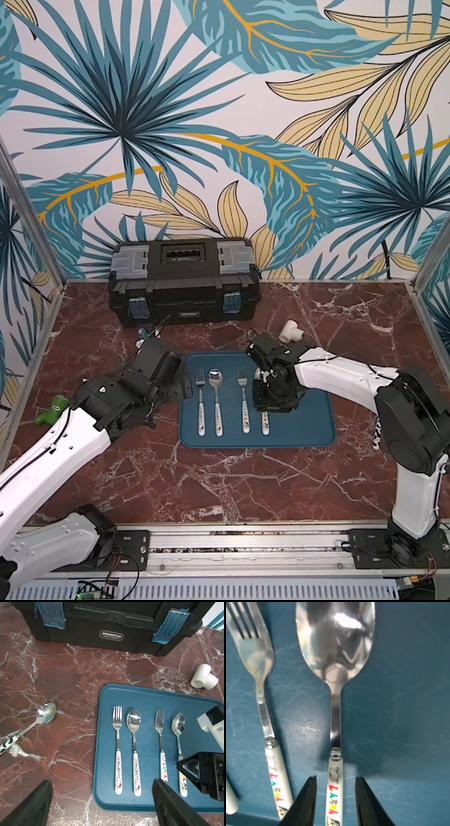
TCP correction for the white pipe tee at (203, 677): Right: 289 millimeters, up: 14 millimeters
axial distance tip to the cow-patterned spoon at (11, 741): 144 millimeters
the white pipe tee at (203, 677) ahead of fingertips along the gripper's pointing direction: 300 millimeters
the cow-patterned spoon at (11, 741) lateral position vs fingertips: Left: 186 millimeters
